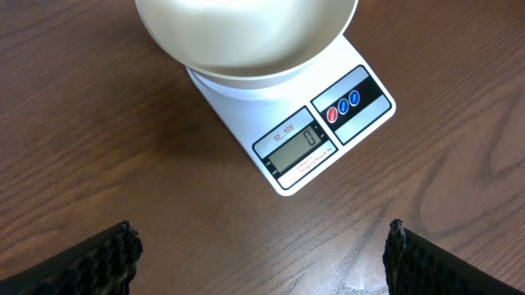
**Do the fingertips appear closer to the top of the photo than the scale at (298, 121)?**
no

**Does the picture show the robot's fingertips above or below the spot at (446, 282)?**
above

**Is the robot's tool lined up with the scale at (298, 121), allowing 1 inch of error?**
no

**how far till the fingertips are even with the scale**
~6.9 inches

